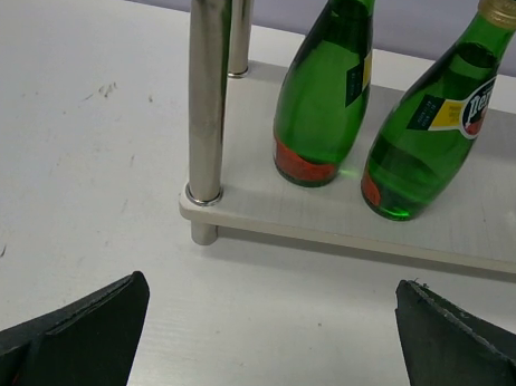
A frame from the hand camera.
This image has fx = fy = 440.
The lateral offset of the bottle seen at (424,141) from the gripper fingertips is 9.8 centimeters right.
The shelf leg seen at (211,7) sits 14.9 centimeters from the gripper's fingertips.
The approach-axis offset between the TCP and the bottle seen at (424,141) is 16.1 centimeters.
